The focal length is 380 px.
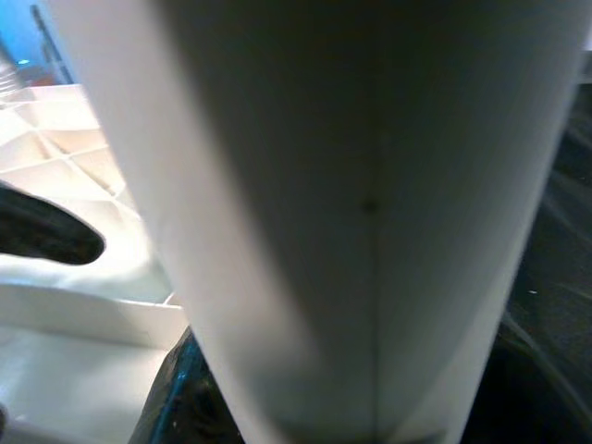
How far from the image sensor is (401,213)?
0.137ft

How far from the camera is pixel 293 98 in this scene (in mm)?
37

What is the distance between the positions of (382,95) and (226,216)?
0.022m

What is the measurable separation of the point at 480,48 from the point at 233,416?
62 mm

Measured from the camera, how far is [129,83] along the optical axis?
4.6 cm

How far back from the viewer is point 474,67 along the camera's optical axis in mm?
40

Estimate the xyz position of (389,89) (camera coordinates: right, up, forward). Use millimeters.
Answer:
(9, 13, 37)

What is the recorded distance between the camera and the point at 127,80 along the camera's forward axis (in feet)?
0.153

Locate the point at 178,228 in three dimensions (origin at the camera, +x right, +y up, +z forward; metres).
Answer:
(-0.016, -0.001, 0.050)

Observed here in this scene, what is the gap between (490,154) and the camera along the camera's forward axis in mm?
54

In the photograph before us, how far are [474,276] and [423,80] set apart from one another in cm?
3.0

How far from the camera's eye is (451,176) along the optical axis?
0.044m

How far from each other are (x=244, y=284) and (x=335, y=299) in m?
0.011

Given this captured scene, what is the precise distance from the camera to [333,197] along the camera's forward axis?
40 mm

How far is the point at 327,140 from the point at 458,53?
1.6 cm

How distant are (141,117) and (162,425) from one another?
4.8cm

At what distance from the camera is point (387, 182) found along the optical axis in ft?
0.131

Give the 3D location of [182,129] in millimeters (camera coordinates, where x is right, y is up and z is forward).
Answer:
(-13, 10, 43)
